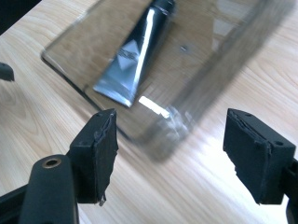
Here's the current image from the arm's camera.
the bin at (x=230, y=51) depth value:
23.6 centimeters
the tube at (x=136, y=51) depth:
24.3 centimeters
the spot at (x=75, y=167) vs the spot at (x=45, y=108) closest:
The spot at (x=75, y=167)
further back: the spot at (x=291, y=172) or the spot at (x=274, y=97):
The spot at (x=274, y=97)
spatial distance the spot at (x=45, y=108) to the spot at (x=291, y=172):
28.9 centimeters
